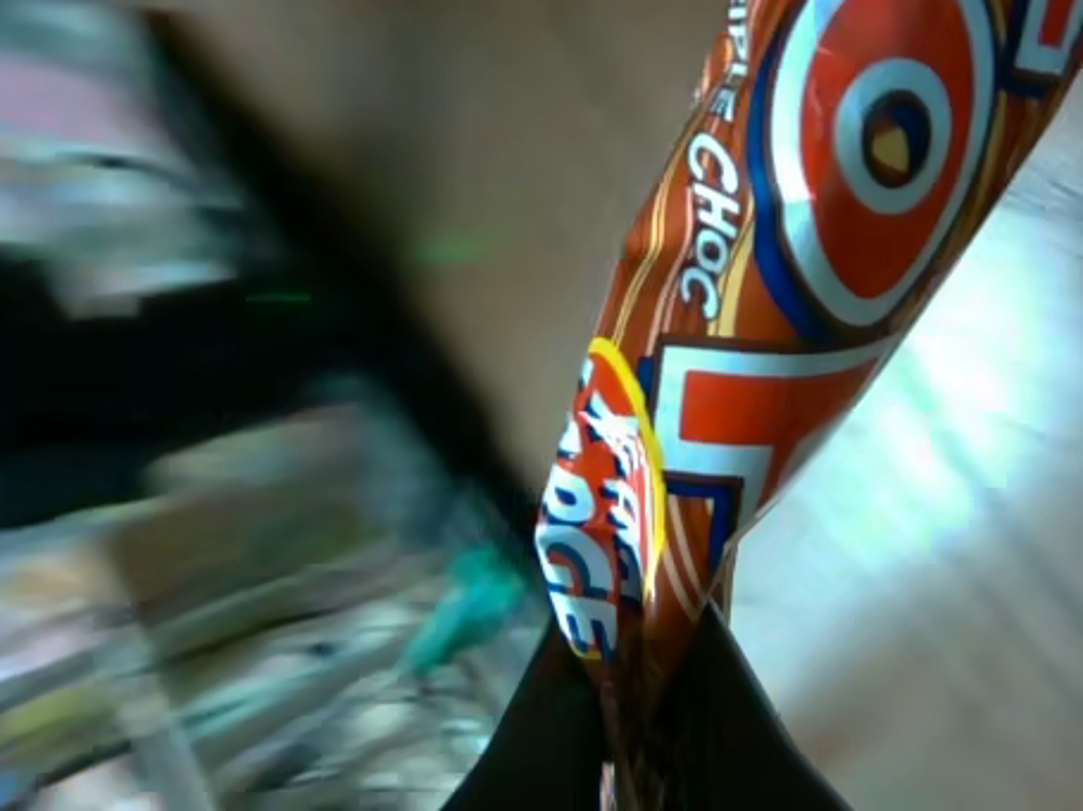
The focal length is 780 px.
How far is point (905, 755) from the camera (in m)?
0.201
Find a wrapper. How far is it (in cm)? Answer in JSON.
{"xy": [893, 63], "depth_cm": 6.6}
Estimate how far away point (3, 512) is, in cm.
24.0
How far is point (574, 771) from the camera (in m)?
0.062
